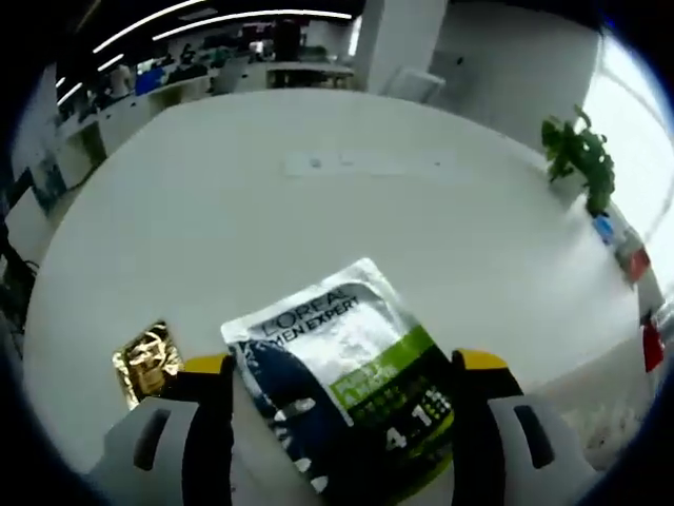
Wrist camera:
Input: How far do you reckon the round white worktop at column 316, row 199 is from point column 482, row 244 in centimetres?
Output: 18.8 centimetres
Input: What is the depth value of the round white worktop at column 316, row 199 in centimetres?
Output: 21.9 centimetres
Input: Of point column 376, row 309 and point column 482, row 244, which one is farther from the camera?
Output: Point column 482, row 244
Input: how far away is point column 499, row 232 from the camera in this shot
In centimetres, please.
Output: 23.7 centimetres
